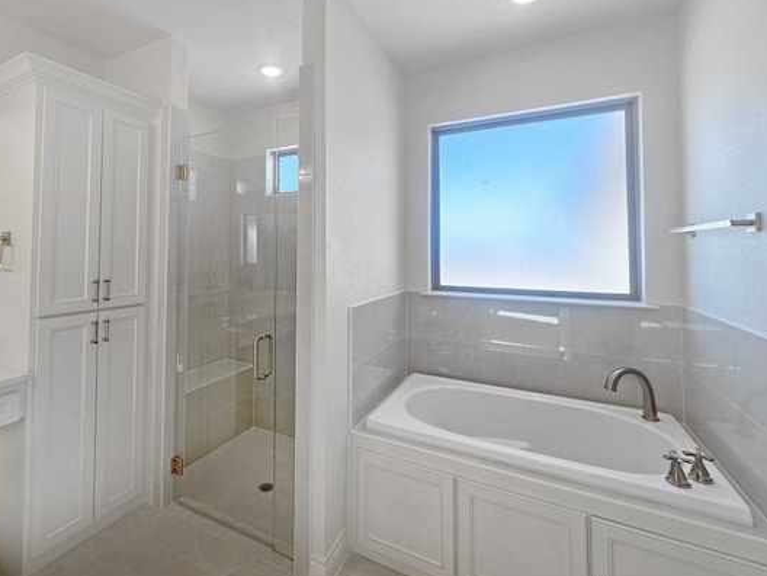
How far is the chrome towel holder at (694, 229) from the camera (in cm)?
126.6
